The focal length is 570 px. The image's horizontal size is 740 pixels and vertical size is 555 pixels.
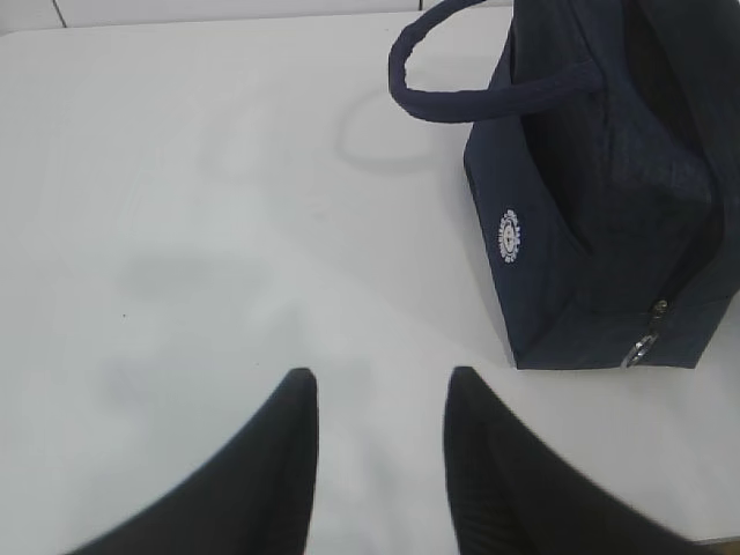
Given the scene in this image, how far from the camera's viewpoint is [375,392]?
0.361 m

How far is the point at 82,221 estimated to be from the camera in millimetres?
444

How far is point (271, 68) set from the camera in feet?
1.836

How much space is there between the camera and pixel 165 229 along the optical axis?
1.442ft

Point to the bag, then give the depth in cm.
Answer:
(601, 231), 27.5 cm

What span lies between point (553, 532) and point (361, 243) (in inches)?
14.61

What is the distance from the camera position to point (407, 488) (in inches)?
12.89

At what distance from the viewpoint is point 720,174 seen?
0.263m

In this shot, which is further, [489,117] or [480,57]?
[480,57]

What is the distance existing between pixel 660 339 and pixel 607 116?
0.150 m

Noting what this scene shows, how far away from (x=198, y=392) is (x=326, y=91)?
30.8cm

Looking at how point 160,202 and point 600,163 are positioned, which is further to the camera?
point 160,202

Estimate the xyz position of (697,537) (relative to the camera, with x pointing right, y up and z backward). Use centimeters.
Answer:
(17.9, -15.2, -31.3)

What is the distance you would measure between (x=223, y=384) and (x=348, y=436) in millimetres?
87

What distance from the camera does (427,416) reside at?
0.352 m

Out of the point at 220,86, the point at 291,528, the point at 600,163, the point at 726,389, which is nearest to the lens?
the point at 291,528

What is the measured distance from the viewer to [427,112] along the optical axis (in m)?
0.304

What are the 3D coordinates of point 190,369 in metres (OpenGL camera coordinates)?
(-0.117, -0.072, -0.370)
